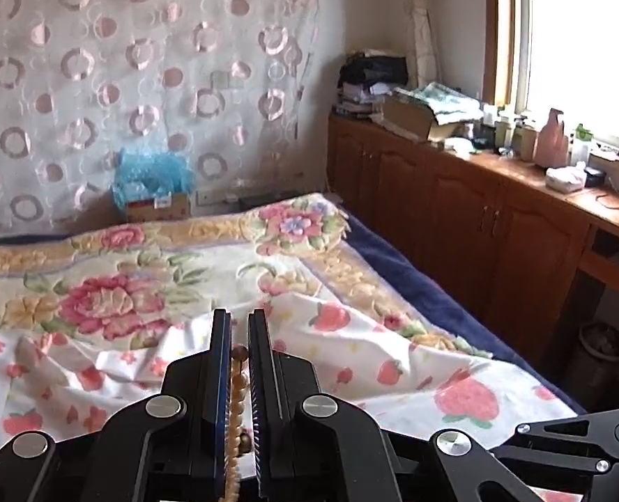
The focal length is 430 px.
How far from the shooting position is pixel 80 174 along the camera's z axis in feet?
5.777

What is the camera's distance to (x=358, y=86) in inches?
82.53

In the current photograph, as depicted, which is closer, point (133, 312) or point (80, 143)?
point (133, 312)

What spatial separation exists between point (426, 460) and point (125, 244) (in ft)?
4.276

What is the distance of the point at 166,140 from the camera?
192.0 cm

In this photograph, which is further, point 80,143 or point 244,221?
point 80,143

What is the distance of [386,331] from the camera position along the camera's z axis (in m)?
0.830

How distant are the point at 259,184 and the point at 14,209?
124.5cm

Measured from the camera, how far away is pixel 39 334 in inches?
32.35

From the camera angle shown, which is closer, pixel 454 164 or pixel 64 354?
pixel 64 354

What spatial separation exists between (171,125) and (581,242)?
1.789 metres

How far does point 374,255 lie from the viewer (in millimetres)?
1306

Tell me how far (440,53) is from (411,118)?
538mm

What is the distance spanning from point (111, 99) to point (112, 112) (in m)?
0.063

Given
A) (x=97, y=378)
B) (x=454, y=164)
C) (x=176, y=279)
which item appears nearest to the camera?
(x=97, y=378)

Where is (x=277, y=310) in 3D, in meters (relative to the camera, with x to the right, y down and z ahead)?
(-0.068, 0.132, 0.939)

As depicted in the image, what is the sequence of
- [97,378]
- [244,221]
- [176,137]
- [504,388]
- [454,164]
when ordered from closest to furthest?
[504,388] < [97,378] < [244,221] < [454,164] < [176,137]

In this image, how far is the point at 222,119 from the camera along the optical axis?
1.984 meters

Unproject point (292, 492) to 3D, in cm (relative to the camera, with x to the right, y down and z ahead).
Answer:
(-0.1, 4.4, 6.9)

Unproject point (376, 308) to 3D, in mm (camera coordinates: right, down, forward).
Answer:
(170, 145, 1075)

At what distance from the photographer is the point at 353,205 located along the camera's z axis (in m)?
2.248

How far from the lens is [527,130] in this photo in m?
1.567

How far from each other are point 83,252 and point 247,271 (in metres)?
0.509
